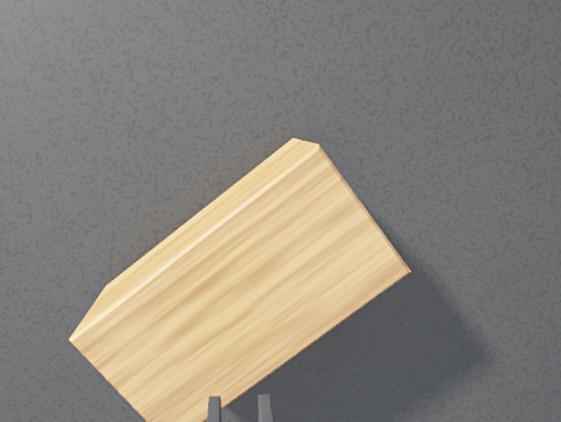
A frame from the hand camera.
Tell me the distance between the camera and the block at pixel (238, 290).
16.0 cm

Tell me the distance between the camera and the surface at (79, 287).
21.2 cm

need distance the surface at (390, 16) to the block at pixel (238, 290)
12.6 cm

